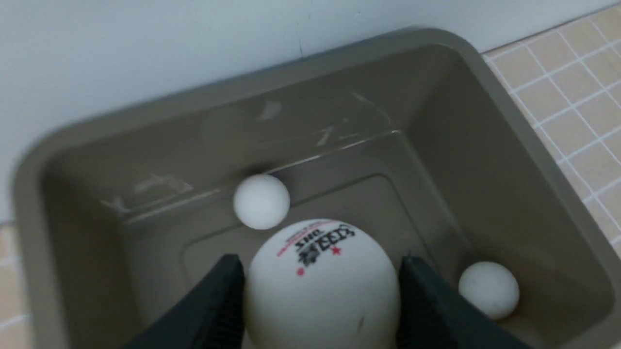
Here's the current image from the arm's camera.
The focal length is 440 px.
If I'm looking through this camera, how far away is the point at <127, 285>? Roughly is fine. 11 inches
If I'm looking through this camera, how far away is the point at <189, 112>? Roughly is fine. 10 inches
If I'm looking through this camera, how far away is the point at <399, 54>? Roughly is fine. 12 inches
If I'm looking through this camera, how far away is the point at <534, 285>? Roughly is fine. 12 inches
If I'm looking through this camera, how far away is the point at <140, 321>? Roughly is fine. 11 inches
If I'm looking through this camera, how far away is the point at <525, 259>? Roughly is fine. 12 inches
